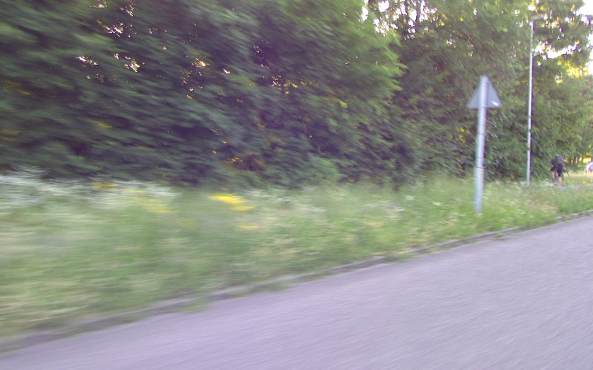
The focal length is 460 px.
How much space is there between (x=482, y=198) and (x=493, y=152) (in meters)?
12.3

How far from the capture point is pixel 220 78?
38.4 feet

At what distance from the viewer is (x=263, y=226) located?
238 inches

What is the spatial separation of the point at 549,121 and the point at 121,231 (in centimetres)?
2811

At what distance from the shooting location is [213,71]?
11896 mm

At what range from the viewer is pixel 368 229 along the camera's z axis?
25.5 feet

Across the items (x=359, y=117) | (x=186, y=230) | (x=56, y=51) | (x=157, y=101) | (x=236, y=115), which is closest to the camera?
(x=186, y=230)

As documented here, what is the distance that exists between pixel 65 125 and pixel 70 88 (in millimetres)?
752

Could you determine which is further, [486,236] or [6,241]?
[486,236]

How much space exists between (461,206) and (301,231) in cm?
566

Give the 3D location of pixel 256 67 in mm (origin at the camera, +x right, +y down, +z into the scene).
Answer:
(-1076, -3033, 12278)

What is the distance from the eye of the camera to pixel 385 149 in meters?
16.3

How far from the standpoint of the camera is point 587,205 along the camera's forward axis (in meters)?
15.5

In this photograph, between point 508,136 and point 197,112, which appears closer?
point 197,112

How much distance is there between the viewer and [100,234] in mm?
5006

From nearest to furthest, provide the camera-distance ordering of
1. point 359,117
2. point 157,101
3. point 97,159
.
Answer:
point 97,159, point 157,101, point 359,117

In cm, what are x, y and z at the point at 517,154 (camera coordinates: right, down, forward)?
(1182, -162, 2613)

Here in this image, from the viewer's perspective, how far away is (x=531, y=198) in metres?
12.7

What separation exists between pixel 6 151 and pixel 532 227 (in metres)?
11.7

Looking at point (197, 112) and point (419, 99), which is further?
point (419, 99)

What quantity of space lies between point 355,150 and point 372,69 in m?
2.66

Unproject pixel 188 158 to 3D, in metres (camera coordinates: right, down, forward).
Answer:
(-2.69, -0.63, 11.26)

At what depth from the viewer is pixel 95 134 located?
9435 millimetres
